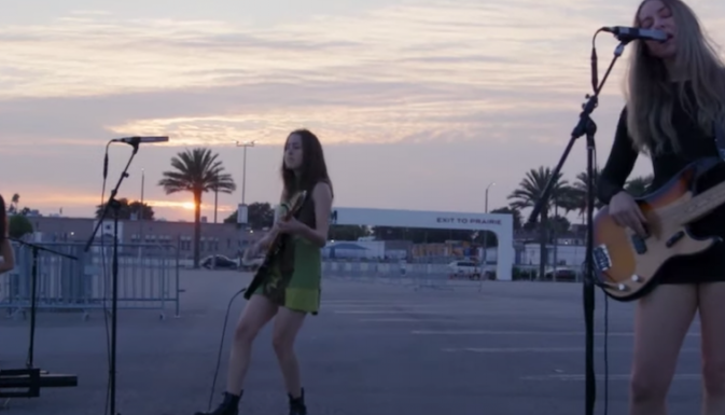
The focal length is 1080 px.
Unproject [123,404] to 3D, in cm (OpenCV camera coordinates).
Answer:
(-179, 148, 800)

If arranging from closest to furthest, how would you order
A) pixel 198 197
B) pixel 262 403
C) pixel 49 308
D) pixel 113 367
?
pixel 113 367
pixel 262 403
pixel 49 308
pixel 198 197

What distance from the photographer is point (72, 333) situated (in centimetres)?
1403

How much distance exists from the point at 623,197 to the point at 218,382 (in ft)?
18.9

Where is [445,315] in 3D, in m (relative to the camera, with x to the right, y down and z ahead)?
(1.50, 1.95, 19.49)

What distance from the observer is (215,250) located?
7669 centimetres

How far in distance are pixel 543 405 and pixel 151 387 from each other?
3239 mm

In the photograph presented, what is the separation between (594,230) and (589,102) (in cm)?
58

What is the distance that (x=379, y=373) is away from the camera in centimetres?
1022

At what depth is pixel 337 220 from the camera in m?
44.5

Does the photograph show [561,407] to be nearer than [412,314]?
Yes

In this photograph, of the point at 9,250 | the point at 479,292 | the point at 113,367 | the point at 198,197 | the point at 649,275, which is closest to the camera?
the point at 649,275

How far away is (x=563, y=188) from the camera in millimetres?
62767

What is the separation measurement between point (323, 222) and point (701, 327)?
3.17 m

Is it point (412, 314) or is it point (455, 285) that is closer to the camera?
point (412, 314)

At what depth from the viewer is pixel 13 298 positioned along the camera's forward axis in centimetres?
1675

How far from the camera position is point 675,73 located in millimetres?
4470

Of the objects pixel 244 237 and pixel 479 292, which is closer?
pixel 479 292

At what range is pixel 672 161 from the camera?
448 centimetres

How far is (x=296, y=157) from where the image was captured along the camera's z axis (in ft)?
23.6

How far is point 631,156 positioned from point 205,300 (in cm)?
1894

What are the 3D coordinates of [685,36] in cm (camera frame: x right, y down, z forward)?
(131, -70, 442)

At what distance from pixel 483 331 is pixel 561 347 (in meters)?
2.44
